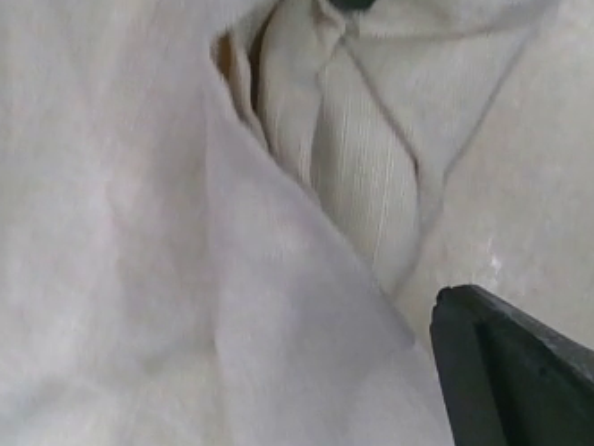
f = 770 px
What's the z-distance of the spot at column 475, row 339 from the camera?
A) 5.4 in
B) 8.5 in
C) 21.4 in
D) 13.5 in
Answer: A) 5.4 in
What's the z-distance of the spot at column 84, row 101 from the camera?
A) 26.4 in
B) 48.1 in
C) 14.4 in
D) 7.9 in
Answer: D) 7.9 in
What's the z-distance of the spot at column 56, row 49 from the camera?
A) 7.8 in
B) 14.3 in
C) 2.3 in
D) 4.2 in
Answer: A) 7.8 in
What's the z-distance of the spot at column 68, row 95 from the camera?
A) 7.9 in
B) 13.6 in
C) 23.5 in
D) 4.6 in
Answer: A) 7.9 in
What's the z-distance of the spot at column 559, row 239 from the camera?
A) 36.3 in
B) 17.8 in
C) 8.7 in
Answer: C) 8.7 in
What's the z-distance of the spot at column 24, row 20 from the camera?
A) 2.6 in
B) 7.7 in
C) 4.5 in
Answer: B) 7.7 in
